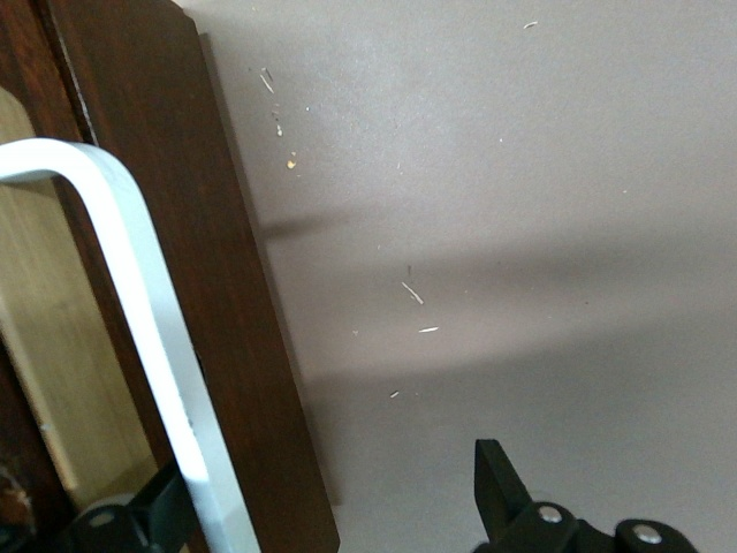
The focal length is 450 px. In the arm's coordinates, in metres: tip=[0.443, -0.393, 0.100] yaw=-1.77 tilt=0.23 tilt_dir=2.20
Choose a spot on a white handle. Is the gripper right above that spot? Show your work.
White handle: pixel (150, 345)
Going straight down, the gripper lands at: (382, 340)
Error right in the picture ~ -0.039 m
Error up in the picture ~ 0.058 m
Picture right, in the arm's axes = (cos(yaw), sin(yaw)) = (cos(-1.77), sin(-1.77)) = (-0.198, -0.980)
Picture up, in the arm's axes = (-sin(yaw), cos(yaw)) = (0.980, -0.198)
Move = error right * picture right + error up * picture up = -0.039 * (-0.198, -0.980) + 0.058 * (0.980, -0.198) = (0.065, 0.027) m
Goal = tip + move = (0.443, -0.393) + (0.065, 0.027) = (0.508, -0.366) m
Length of the move = sqrt(0.065**2 + 0.027**2) = 0.070 m
Lined up (within 0.02 m)? 0.070 >= 0.02, so no
